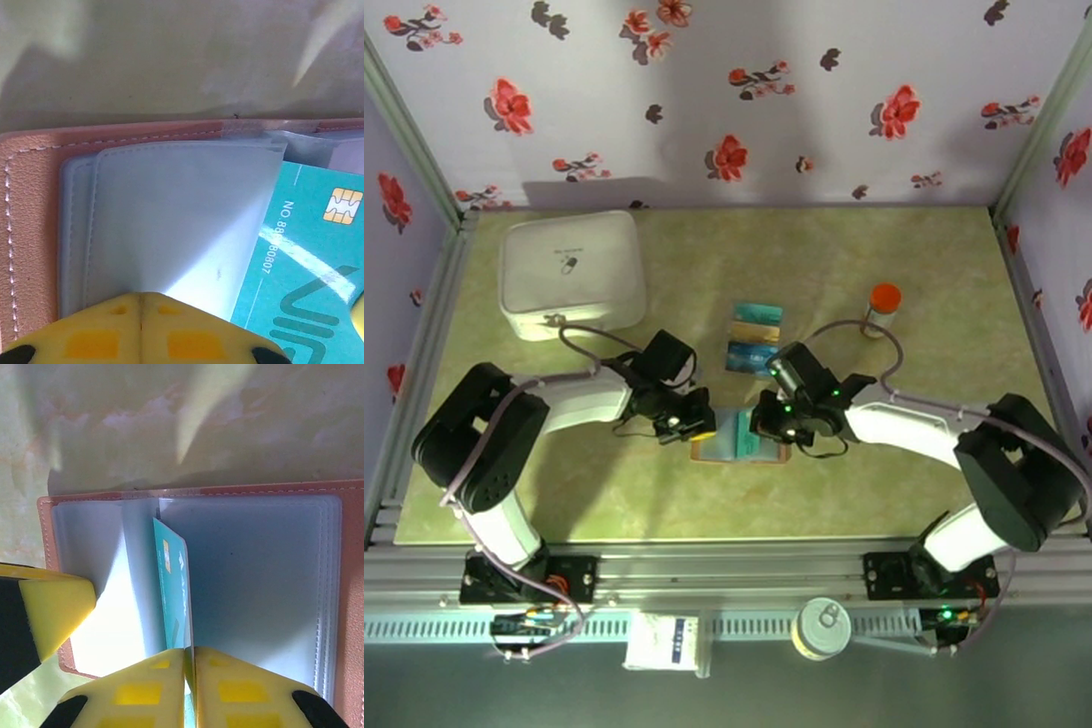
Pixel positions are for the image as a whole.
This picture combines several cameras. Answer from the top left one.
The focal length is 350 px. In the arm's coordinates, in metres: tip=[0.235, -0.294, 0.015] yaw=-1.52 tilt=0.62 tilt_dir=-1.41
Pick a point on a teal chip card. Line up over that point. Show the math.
Teal chip card: pixel (315, 259)
Spot straight below the gripper: (141, 288)
Gap right in the image ≈ 0.055 m
Gap up in the image ≈ -0.003 m
Image right, in the arm's axes = (cos(yaw), sin(yaw)) = (cos(-1.52), sin(-1.52)) = (0.051, -0.999)
Image up, in the arm's axes = (-sin(yaw), cos(yaw)) = (0.999, 0.051)
Move = gap right × image right + gap up × image up = 0.055 × (0.051, -0.999) + (-0.003) × (0.999, 0.051) = (0.000, -0.055) m
New position = tip + move = (0.235, -0.294) + (0.000, -0.055) = (0.235, -0.349) m
Distance to move = √(0.000² + (-0.055)²) = 0.055 m
Lined up to begin with (within 0.02 m)? 0.055 ≥ 0.02, so no
